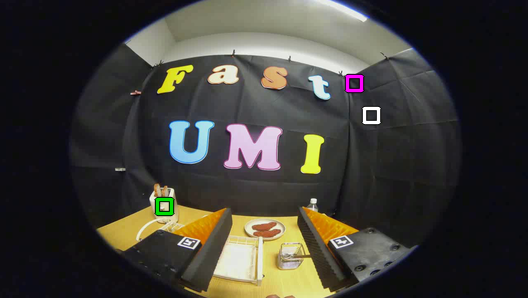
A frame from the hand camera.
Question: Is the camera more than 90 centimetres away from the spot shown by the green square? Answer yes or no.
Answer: No.

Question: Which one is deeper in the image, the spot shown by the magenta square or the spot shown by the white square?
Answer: The spot shown by the magenta square.

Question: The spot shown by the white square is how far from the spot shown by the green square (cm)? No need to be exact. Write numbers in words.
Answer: One hundred forty-four centimetres.

